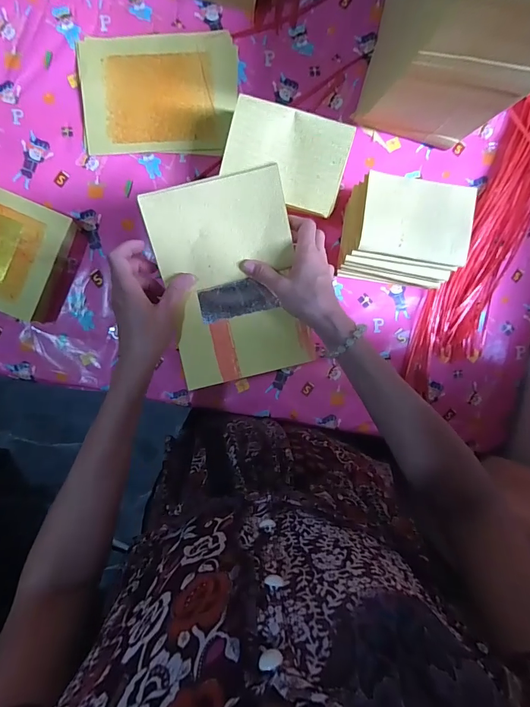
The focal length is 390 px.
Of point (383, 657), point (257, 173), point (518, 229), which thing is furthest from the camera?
point (518, 229)

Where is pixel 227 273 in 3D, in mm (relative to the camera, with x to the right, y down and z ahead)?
(-45, -94, 455)

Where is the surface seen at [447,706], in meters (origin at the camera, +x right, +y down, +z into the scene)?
(0.087, 0.168, 0.186)

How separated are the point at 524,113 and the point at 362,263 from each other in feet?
1.200

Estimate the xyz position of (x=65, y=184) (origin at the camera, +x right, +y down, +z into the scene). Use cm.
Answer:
(-30.2, -25.5, 57.4)

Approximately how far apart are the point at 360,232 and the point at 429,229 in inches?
3.94

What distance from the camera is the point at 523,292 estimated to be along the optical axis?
2.153 feet

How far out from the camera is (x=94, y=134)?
1.875ft

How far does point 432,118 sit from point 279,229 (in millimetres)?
329

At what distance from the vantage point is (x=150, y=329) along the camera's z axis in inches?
16.36

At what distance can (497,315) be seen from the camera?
657mm

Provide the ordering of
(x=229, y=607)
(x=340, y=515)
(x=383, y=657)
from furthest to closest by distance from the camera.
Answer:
1. (x=340, y=515)
2. (x=229, y=607)
3. (x=383, y=657)

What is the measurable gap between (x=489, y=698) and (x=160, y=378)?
0.524 metres

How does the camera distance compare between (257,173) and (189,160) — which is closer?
(257,173)

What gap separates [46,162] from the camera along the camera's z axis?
566mm

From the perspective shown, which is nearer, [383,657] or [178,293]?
[383,657]

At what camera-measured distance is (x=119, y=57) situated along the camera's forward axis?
566mm

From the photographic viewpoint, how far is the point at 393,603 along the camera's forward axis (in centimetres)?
22.9

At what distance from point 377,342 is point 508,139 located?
1.248 feet

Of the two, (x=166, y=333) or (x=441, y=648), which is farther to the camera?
(x=166, y=333)

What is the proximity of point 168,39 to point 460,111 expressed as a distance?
43.6 centimetres

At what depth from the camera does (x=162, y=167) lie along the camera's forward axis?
590 mm

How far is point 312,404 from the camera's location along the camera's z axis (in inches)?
25.40
